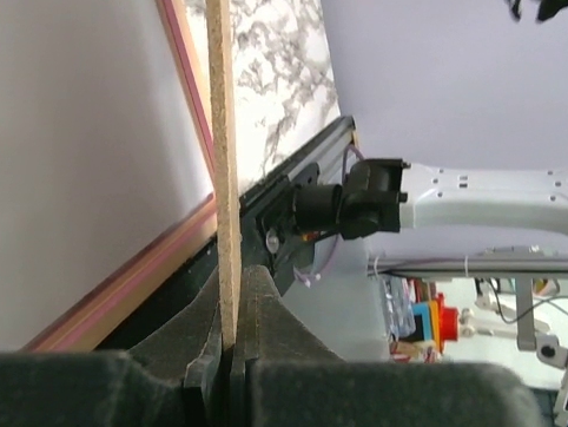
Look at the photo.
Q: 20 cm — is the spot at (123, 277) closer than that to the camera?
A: nope
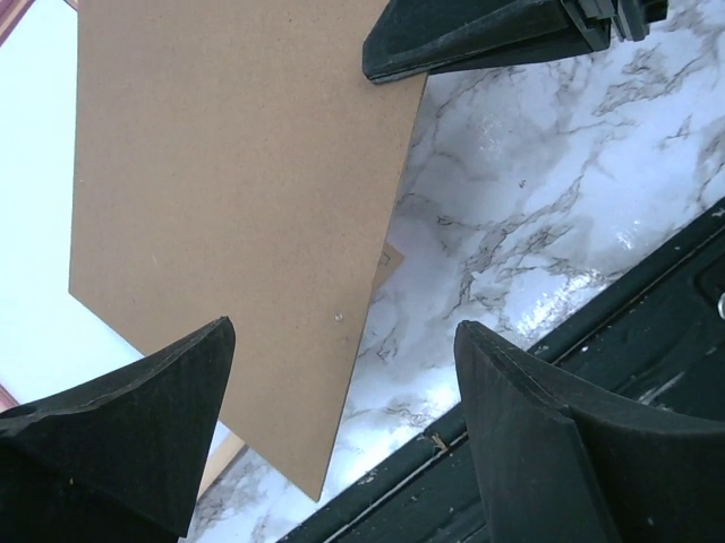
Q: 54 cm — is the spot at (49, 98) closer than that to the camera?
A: yep
